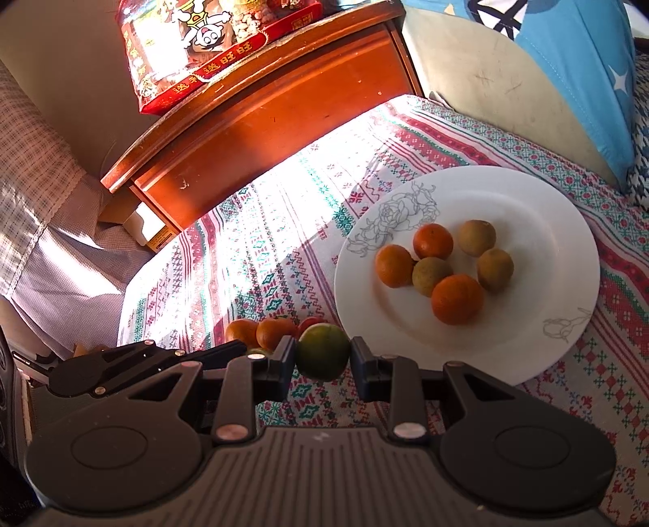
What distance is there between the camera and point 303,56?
1.034 ft

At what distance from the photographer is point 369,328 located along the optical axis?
0.652ft

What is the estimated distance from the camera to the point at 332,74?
343 millimetres

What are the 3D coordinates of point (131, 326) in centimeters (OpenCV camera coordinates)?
(-27.0, 7.7, 36.9)

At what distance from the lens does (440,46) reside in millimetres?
271

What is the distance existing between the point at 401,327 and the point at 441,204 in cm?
12.0

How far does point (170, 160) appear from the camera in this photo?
36.3 centimetres

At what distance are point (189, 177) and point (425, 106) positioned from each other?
0.346 m

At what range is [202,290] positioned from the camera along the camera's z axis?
329 mm

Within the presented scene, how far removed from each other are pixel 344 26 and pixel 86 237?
1.856 feet

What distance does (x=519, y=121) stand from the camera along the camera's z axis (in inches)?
9.25

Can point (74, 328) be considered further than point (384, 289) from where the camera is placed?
Yes

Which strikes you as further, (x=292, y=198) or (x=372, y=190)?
(x=292, y=198)

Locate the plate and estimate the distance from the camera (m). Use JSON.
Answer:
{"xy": [540, 227], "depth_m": 0.180}

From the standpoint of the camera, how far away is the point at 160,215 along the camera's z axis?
0.421 metres

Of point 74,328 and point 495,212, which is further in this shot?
point 74,328

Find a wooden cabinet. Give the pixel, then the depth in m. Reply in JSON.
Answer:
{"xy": [260, 122], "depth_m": 0.365}

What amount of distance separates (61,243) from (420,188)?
613 millimetres

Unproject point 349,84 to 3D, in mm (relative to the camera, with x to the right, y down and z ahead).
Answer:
(40, -260, 357)

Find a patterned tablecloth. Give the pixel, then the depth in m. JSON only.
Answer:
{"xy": [252, 260], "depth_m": 0.321}

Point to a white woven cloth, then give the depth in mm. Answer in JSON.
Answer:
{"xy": [260, 227], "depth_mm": 341}

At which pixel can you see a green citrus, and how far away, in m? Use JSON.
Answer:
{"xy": [323, 352], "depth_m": 0.126}
